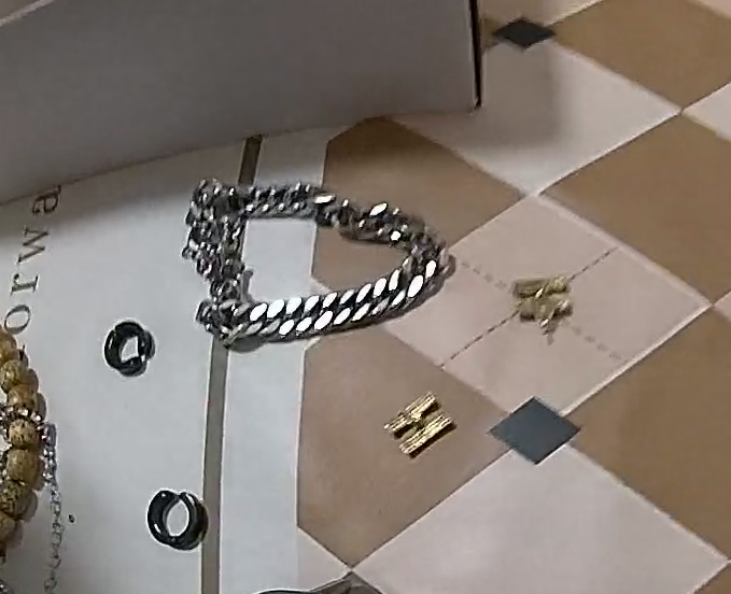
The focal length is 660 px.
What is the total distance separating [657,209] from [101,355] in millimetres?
150

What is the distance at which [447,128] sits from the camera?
0.177m

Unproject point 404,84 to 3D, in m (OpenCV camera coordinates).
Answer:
(0.008, -0.057, 0.170)

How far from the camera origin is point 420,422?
0.145m

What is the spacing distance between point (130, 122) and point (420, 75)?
8.2 cm

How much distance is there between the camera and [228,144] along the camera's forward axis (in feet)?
0.630

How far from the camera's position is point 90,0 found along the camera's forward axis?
13.5 centimetres

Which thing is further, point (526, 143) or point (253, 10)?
point (526, 143)

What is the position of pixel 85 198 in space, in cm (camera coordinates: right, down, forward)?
(-9.0, -3.5, 19.8)

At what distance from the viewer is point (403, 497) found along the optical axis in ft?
0.460

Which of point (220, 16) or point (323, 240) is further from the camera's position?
point (323, 240)

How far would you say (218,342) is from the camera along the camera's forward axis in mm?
166

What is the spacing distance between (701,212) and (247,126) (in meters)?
0.125

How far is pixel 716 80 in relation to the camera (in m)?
0.168

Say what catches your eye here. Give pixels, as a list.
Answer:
- heavy silver link chain (312, 264)

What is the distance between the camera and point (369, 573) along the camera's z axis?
135 millimetres

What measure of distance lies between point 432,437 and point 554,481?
0.094 feet
